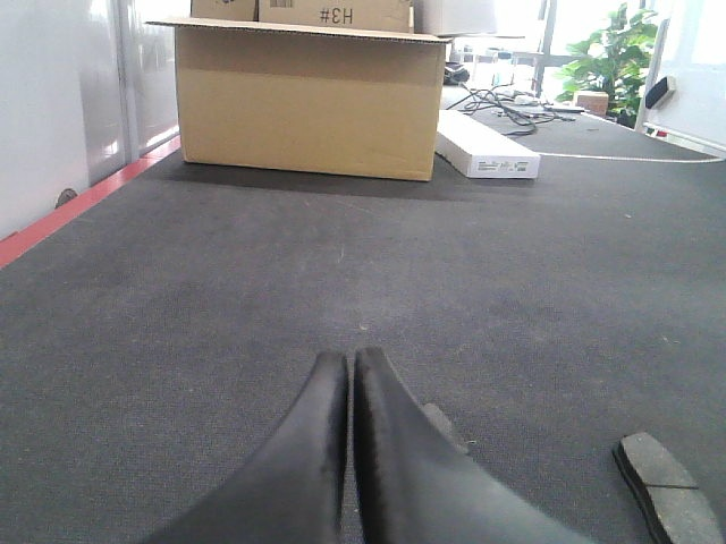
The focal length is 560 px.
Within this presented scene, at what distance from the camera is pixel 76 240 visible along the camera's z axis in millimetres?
668

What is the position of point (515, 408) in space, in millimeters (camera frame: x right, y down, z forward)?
(124, 117, 415)

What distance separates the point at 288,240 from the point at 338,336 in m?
0.239

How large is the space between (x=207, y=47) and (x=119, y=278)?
20.83 inches

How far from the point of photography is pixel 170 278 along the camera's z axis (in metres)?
0.587

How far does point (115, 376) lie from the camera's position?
16.66 inches

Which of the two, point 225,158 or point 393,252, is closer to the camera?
point 393,252

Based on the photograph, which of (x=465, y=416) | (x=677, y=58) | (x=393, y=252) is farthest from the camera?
(x=677, y=58)

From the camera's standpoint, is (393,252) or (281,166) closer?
(393,252)

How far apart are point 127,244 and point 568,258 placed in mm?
538

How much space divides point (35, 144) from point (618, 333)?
2.568 ft

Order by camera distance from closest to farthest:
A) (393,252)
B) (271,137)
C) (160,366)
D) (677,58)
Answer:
(160,366), (393,252), (271,137), (677,58)

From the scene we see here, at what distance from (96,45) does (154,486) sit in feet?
2.820

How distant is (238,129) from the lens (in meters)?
1.007

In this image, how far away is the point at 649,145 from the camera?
1537 mm

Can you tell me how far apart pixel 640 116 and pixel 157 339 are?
71.68 inches

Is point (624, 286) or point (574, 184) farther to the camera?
point (574, 184)

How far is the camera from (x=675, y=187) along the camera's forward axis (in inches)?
43.35

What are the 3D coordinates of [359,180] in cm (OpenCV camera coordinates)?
(2.1, -12.4, 100.5)

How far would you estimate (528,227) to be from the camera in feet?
2.669

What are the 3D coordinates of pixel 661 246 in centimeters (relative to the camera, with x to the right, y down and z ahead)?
(43.1, -0.4, 77.2)

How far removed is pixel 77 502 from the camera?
0.316 m

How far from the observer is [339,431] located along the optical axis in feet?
0.299
